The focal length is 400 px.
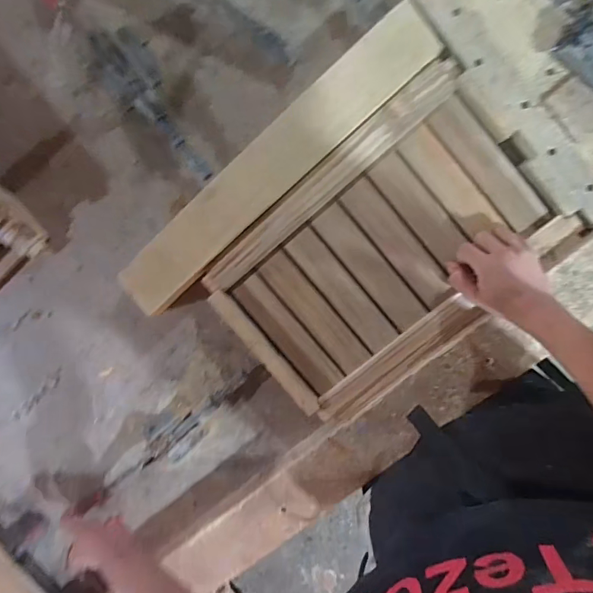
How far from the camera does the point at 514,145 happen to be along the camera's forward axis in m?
0.54

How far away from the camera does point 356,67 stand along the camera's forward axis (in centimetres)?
51.5

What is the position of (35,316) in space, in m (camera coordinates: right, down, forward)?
(-0.428, 0.033, 0.664)

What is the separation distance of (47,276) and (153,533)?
0.48 meters

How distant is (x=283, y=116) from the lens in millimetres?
524

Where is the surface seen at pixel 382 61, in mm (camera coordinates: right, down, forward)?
(109, -298, 517)

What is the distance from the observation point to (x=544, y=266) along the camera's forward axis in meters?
0.54

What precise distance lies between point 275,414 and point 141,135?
0.48 meters

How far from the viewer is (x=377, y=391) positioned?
59.7cm

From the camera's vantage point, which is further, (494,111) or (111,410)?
(111,410)

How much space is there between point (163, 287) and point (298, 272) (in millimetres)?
194

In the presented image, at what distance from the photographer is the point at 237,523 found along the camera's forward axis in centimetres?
63.8

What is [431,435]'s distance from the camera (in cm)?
48.1

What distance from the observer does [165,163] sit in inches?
24.51

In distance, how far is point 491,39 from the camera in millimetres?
507

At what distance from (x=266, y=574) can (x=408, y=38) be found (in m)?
1.80

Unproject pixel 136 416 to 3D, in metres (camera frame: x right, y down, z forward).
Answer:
(-0.269, 0.202, 0.677)

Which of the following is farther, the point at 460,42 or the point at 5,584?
the point at 5,584

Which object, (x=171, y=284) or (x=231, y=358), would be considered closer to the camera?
(x=171, y=284)

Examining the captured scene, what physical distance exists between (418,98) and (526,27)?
152 millimetres

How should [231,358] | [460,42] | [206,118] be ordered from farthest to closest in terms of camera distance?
[231,358]
[206,118]
[460,42]

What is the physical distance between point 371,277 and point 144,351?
0.39 m

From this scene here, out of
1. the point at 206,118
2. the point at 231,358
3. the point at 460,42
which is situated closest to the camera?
the point at 460,42
